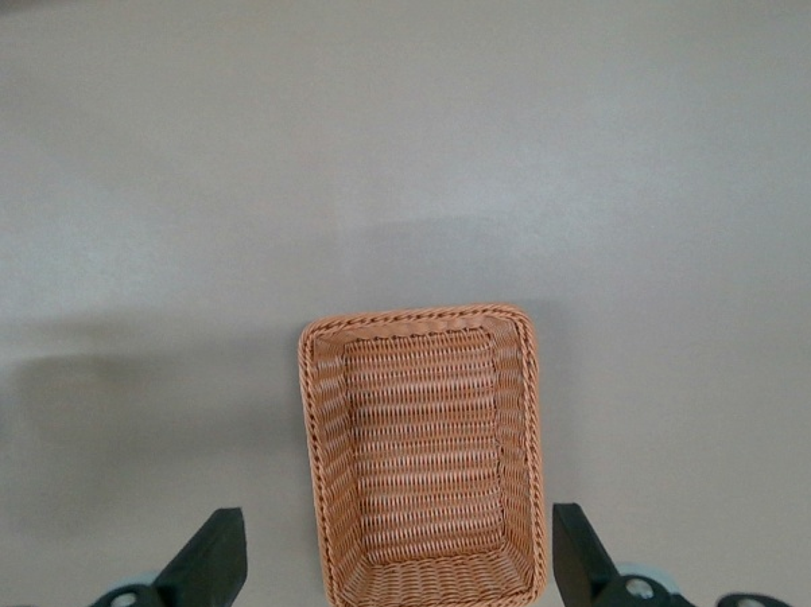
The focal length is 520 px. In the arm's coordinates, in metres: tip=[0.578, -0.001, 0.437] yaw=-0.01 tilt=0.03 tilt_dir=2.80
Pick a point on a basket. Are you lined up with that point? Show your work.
Basket: at (420, 403)
Spot straight below the gripper: (432, 338)
Gap right in the picture ≈ -0.014 m
Gap up in the picture ≈ -0.075 m
Picture right, in the arm's axes = (cos(yaw), sin(yaw)) = (cos(-0.01), sin(-0.01)) = (1.000, -0.010)
Picture up, in the arm's axes = (-sin(yaw), cos(yaw)) = (0.010, 1.000)
Move = gap right × picture right + gap up × picture up = -0.014 × (1.000, -0.010) + (-0.075) × (0.010, 1.000) = (-0.015, -0.075) m
New position = tip + move = (0.578, -0.001) + (-0.015, -0.075) = (0.563, -0.076) m
Length of the move = √((-0.015)² + (-0.075)²) = 0.076 m
Lined up (within 0.02 m)? 0.076 ≥ 0.02, so no
